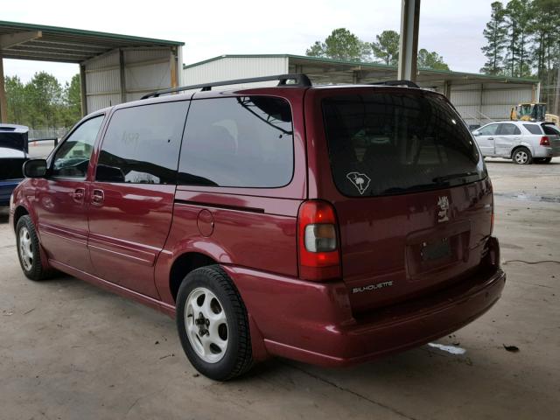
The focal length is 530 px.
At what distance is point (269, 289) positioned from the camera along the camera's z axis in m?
2.71

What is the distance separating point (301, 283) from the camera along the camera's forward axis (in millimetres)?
2584

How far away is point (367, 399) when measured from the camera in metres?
2.94

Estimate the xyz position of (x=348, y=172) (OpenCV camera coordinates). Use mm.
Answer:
(345, -187, 2654)

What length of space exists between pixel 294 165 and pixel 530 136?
61.4ft

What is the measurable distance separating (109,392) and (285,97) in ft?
6.45

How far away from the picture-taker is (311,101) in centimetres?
270

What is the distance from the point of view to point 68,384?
3.19 metres

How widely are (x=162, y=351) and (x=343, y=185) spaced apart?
73.4 inches

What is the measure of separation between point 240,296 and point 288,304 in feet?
1.33

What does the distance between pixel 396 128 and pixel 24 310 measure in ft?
11.5

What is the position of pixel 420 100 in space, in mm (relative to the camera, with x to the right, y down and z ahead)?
(829, -648, 3117)

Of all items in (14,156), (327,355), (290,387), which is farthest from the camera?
(14,156)

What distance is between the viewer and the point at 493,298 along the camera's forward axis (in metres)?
3.23

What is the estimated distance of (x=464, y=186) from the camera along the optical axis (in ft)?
10.3

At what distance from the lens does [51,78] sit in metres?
72.1

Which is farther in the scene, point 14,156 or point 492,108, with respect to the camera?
point 492,108

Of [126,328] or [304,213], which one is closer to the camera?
[304,213]

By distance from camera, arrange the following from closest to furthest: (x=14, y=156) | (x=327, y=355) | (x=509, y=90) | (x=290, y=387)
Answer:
(x=327, y=355) → (x=290, y=387) → (x=14, y=156) → (x=509, y=90)

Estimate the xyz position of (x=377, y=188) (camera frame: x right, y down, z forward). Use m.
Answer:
(0.50, -0.11, 2.71)

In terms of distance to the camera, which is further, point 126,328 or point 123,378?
point 126,328

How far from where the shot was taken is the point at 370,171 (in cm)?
272

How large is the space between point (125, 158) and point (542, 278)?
4.06 m
